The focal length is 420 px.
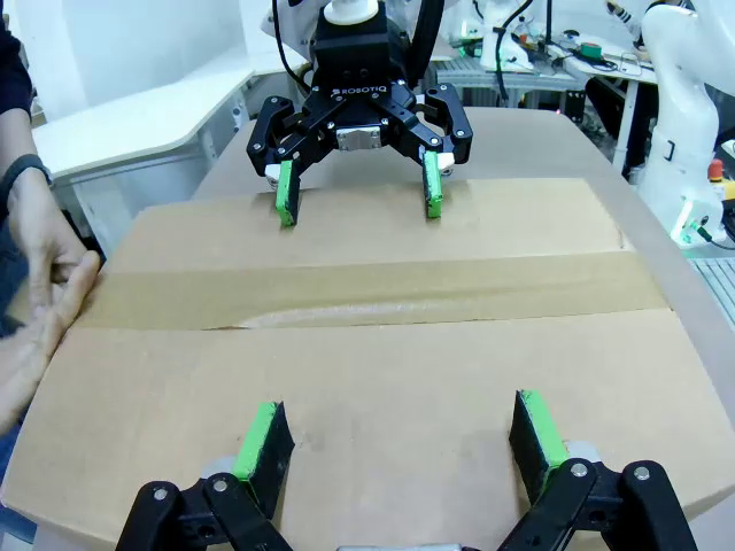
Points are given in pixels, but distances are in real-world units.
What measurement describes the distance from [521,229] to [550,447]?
0.162m

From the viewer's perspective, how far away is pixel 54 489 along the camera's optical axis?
0.131 m

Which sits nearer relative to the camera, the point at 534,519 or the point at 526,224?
the point at 534,519

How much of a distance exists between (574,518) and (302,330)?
0.145m

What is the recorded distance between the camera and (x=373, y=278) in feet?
0.721

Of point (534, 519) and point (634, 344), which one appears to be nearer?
point (534, 519)

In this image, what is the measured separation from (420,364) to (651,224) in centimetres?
41.0

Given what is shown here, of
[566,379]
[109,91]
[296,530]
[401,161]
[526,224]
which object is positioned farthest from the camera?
[109,91]

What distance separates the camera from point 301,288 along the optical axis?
0.219 m

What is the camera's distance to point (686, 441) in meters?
0.130

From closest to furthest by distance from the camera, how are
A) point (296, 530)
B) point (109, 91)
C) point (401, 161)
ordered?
point (296, 530)
point (401, 161)
point (109, 91)

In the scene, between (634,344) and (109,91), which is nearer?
(634,344)

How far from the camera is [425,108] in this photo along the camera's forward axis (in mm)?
282

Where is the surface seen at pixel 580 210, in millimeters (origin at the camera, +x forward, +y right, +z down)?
(256, 145, -48)

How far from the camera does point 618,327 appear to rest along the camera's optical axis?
18.0 cm

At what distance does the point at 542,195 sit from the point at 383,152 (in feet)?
1.095

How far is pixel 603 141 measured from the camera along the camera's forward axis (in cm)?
209.1

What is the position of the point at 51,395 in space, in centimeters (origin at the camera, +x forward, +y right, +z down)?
(16.9, -16.7, 6.0)

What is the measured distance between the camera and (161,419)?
16.1 cm

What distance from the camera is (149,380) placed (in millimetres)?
177

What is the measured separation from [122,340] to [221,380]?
2.84 inches

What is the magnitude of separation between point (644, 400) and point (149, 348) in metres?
0.237

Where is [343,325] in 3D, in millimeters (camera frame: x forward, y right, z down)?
(197, -11, 21)
